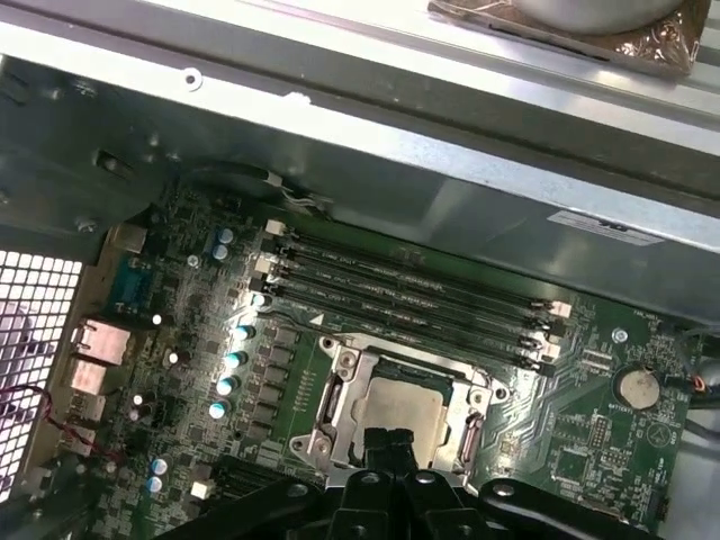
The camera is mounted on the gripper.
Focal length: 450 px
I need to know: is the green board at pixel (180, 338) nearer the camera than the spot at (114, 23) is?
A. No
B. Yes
A
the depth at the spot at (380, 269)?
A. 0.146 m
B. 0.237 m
B
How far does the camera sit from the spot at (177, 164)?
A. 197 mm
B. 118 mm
A
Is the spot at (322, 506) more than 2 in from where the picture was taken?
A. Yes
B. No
A
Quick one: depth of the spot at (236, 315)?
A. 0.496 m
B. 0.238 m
B
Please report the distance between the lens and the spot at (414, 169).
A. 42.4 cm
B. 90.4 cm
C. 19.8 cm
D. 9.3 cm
D
